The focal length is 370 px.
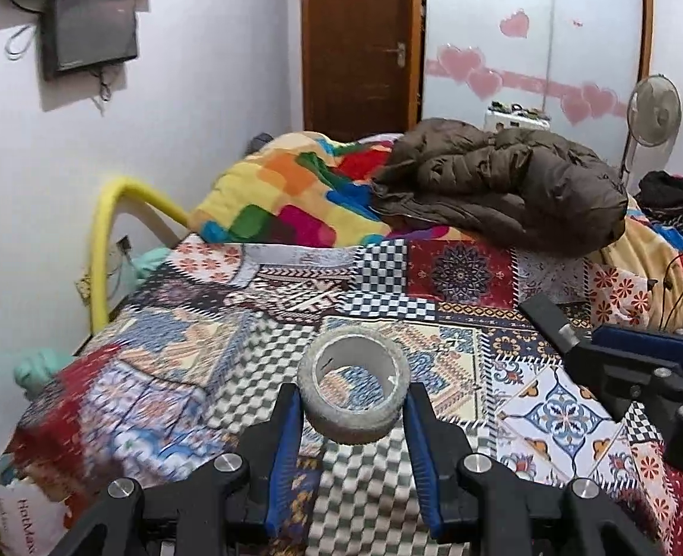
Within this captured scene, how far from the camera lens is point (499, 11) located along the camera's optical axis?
1.586 m

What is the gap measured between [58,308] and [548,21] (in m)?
2.792

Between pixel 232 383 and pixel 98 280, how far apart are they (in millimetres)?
900

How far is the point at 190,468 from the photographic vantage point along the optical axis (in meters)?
0.329

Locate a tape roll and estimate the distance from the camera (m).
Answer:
(352, 380), 0.461 m

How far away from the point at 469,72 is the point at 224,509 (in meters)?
2.351

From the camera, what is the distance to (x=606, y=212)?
469mm

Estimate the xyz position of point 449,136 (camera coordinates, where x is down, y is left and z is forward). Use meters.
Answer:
(-0.343, -0.255, 0.803)

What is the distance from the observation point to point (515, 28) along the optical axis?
1.619 metres

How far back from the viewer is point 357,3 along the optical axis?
2.201m

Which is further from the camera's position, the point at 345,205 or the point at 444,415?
the point at 345,205

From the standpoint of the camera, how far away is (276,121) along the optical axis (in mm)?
2578

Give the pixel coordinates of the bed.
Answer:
[366,490]

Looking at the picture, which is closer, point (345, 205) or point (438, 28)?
point (345, 205)

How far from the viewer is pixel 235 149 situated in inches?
80.51

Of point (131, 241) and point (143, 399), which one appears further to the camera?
point (131, 241)

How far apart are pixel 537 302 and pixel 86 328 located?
1.371m

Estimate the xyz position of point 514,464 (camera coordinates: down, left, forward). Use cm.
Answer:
(20.7, -19.5, 33.8)

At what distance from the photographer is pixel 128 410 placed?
362 millimetres
